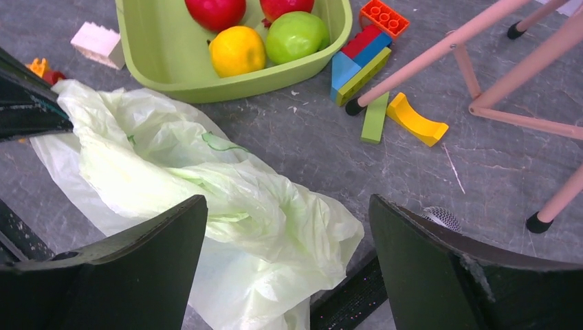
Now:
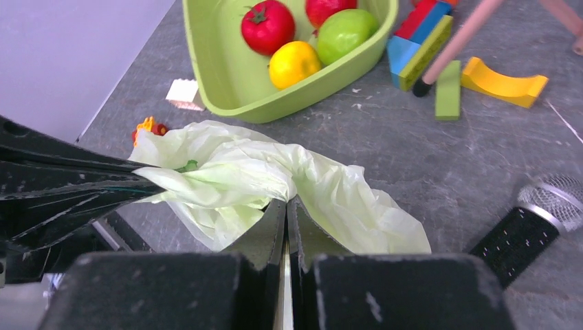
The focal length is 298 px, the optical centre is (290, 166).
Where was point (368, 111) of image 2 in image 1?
[302, 116]
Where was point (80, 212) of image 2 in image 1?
moved
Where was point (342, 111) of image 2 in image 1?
[277, 111]
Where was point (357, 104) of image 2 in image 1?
[293, 107]
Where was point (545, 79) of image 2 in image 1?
[446, 127]
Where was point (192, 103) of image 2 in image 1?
[107, 58]
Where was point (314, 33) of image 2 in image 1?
[264, 21]
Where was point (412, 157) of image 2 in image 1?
[334, 170]
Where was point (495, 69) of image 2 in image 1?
[414, 107]
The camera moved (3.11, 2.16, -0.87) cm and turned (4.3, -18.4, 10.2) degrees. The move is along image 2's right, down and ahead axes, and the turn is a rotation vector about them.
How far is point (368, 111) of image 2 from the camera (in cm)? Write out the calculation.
In image 1: (302, 116)
Lens distortion: small
Corrected for the turn = (302, 116) rotated by (-4.3, 18.4, -10.2) degrees = (394, 126)
Parallax in x = 394 - 368 = 26 px
Pixels from centre = 394 - 290 = 104 px
Depth = (focal length * move right - pixels from centre * move ahead) / parallax = (298 * 3.11 - 104 * (-0.87)) / 26 = (926.78 - (-90.48)) / 26 = 1017.26 / 26 = 39.1 cm
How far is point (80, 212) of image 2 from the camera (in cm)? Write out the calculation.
In image 1: it moved, so can't triangulate
Depth: about 17.6 cm
